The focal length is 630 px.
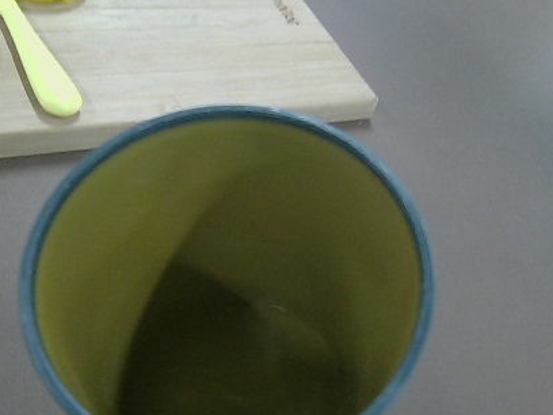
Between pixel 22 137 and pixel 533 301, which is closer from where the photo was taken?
pixel 22 137

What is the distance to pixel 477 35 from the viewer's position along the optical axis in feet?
1.84

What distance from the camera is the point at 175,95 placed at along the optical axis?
14.45 inches

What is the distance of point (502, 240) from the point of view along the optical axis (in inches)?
15.14

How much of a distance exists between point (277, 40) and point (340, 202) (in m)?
0.32

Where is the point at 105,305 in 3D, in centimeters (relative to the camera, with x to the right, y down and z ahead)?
(-4.2, 2.4, 15.3)

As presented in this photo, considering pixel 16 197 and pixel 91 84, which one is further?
pixel 91 84

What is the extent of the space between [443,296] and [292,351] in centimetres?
17.2

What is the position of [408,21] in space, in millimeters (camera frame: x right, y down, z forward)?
(111, -157, 545)

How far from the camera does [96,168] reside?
0.418 ft

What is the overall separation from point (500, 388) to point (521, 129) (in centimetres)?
23.3

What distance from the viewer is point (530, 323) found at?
345 millimetres

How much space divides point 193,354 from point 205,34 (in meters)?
0.28

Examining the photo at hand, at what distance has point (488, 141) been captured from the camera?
454mm

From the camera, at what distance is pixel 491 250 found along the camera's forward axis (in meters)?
0.38

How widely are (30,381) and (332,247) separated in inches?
6.14

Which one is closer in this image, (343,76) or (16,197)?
(16,197)

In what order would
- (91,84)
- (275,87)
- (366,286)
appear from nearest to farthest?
(366,286) < (91,84) < (275,87)

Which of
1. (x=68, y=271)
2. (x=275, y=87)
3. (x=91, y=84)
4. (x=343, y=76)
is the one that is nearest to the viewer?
(x=68, y=271)

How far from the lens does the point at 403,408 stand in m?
0.29

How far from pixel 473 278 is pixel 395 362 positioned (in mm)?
247

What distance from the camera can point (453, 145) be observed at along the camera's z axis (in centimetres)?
43.9

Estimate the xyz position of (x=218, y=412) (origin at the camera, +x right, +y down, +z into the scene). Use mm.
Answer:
(-17, 62, 186)
